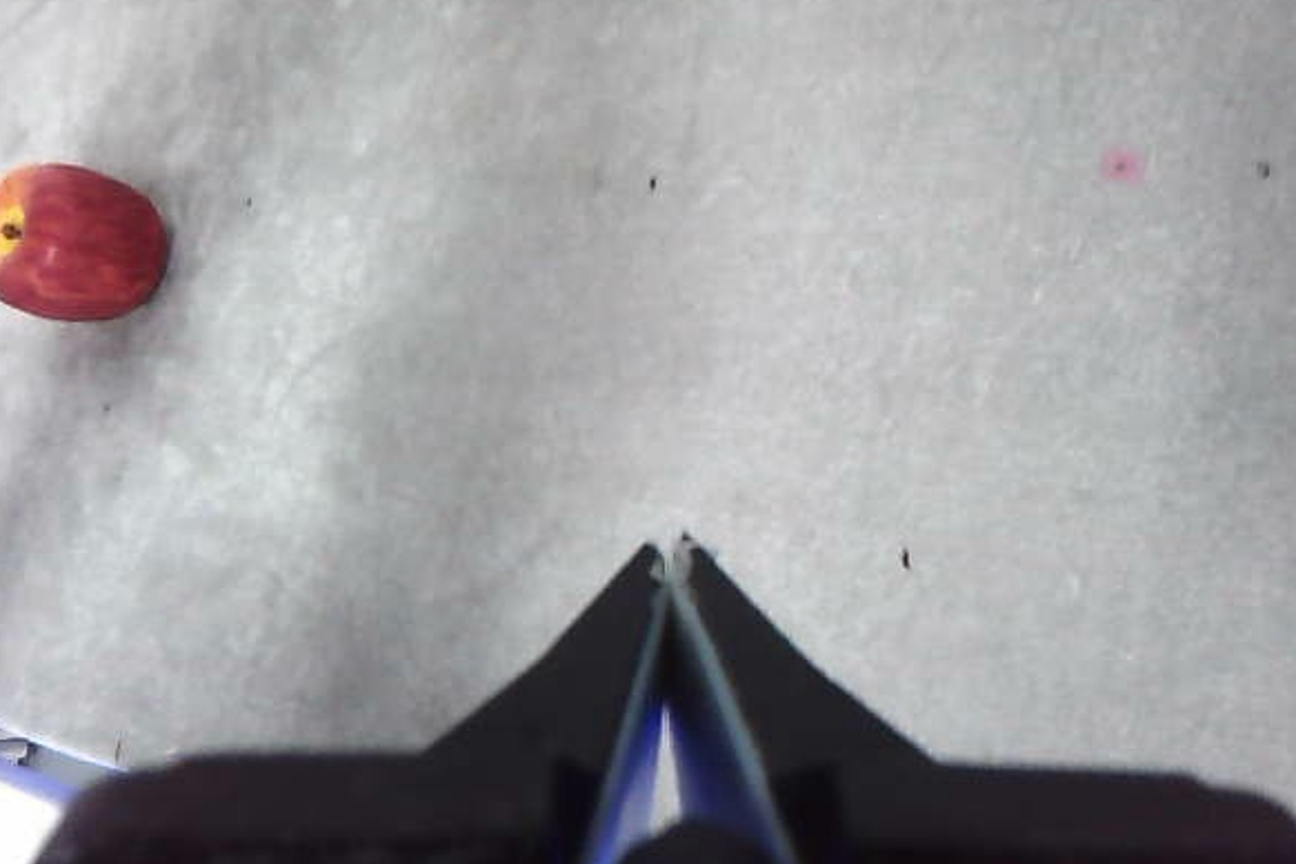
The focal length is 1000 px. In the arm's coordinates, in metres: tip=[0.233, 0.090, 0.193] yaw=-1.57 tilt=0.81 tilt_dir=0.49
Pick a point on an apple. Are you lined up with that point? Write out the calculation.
Apple: pixel (74, 247)
Spot straight below the gripper: (961, 647)
Error right in the image: about -0.357 m
Error up in the image: about 0.173 m
Image right, in the arm's axes = (cos(yaw), sin(yaw)) = (cos(-1.57), sin(-1.57)) = (0.001, -1.000)
Image up, in the arm's axes = (-sin(yaw), cos(yaw)) = (1.000, 0.001)
Move = error right * image right + error up * image up = -0.357 * (0.001, -1.000) + 0.173 * (1.000, 0.001) = (0.173, 0.357) m
New position = tip + move = (0.233, 0.090) + (0.173, 0.357) = (0.406, 0.447) m
Distance to move = sqrt(0.173^2 + 0.357^2) = 0.397 m
Lined up (within 0.02 m)? 0.397 >= 0.02, so no
